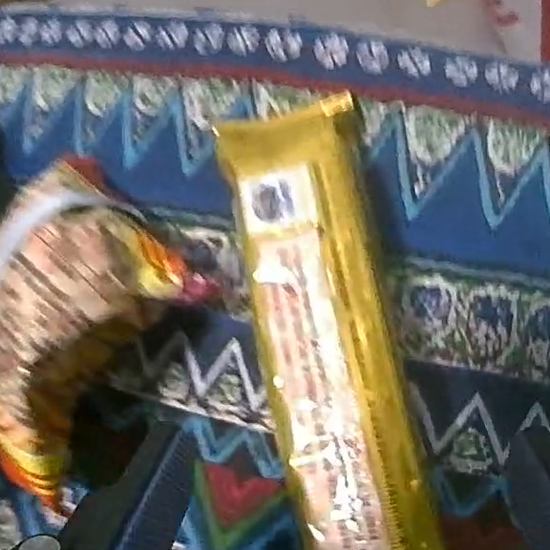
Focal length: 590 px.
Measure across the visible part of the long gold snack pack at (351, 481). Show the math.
Actual size ≈ 3.1 cm
Edges: (292, 495), (422, 465)
Size in the image = √((422 - 292)² + (495 - 465)²) = 133 px
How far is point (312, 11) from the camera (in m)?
0.702
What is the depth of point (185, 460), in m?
0.106
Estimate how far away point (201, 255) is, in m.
0.180
